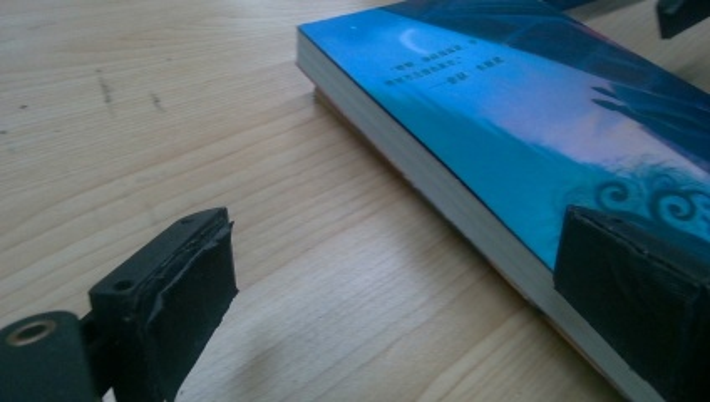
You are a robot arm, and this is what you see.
Q: Quick one: depth of point (535, 196) (cm)? Use a full sentence.
A: In camera coordinates, point (535, 196) has a depth of 13.1 centimeters.
Q: Point (22, 185) from point (535, 196), distance (cm)? Use a full sentence.
A: The estimated distance from point (535, 196) to point (22, 185) is 20.7 centimeters.
Q: Depth ordering question: point (561, 247) in front of point (22, 185) relative to the camera?
A: yes
Q: Now determine: point (196, 335) or point (231, 215), which is farther from the camera? Use a full sentence.
A: Of the pair point (196, 335) and point (231, 215), the one farther out is point (231, 215).
Q: What depth does the camera see point (139, 218) at (cm)? Use a full sentence.
A: Point (139, 218) sits 15.0 centimeters from the camera.
